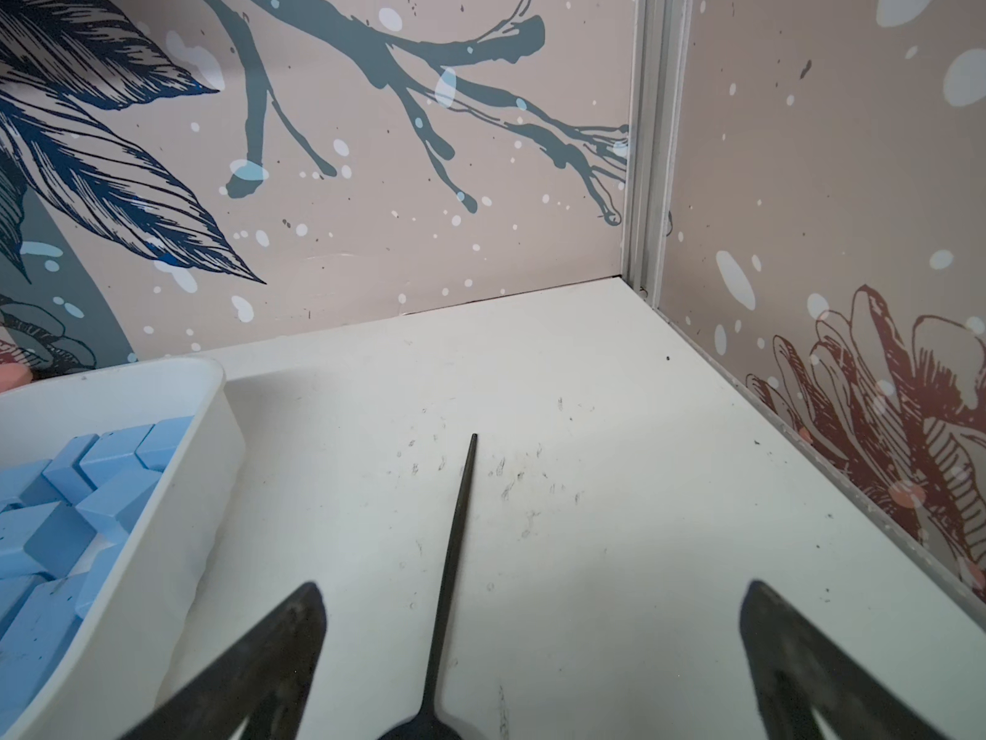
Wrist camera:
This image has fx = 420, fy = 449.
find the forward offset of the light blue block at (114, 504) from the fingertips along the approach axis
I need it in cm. Approximately 11.2 cm.
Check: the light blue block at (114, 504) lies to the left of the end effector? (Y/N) Y
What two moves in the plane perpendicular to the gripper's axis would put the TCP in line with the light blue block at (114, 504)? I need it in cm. Move 23.8 cm to the left and 8.3 cm down.
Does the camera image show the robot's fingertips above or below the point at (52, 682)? The robot's fingertips appear above the point at (52, 682) in the camera image.
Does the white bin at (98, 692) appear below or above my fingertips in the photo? The white bin at (98, 692) appears below the fingertips in the photo.
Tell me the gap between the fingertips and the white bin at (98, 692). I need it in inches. I estimate 6.8 in.
